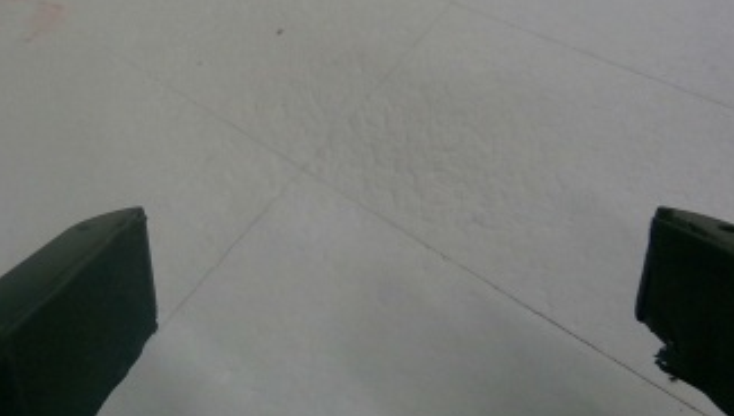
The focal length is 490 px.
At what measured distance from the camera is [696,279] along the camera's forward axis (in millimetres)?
82

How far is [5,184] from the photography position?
0.569 feet

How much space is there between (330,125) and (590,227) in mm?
90

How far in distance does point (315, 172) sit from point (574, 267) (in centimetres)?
8.5

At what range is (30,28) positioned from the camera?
213 mm

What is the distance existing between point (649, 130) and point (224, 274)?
0.144m

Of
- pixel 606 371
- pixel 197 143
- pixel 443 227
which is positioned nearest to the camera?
pixel 606 371

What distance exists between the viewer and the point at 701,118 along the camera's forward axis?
6.42 inches

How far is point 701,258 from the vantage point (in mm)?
80

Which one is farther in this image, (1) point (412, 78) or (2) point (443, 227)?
(1) point (412, 78)

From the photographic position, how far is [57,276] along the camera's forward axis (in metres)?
0.064

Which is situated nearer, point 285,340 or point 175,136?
point 285,340

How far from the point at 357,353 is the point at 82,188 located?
0.373ft

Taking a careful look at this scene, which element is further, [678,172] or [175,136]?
[175,136]

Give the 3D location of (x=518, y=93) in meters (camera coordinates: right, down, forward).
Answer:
(0.053, -0.040, 0.173)

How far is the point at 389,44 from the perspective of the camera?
0.190m

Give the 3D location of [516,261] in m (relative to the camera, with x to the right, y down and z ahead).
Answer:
(0.043, 0.015, 0.145)

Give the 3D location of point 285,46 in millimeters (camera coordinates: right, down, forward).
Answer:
(-33, -65, 194)

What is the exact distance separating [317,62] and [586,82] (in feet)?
0.322

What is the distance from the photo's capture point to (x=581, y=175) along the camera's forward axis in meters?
0.156

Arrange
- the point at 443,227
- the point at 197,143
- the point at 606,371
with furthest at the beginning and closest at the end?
the point at 197,143, the point at 443,227, the point at 606,371

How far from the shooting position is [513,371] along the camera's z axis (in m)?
0.131

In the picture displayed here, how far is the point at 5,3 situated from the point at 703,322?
29.1 cm
